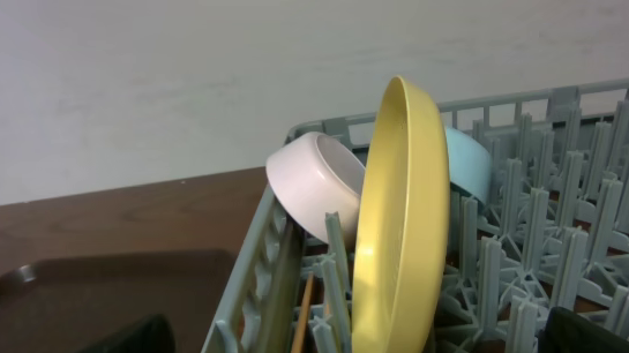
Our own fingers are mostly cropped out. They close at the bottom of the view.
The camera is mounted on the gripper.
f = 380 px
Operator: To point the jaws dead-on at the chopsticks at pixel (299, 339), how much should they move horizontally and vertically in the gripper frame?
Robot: 4.0cm to the left; 14.0cm down
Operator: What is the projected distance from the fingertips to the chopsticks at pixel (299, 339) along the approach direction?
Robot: 14.5cm
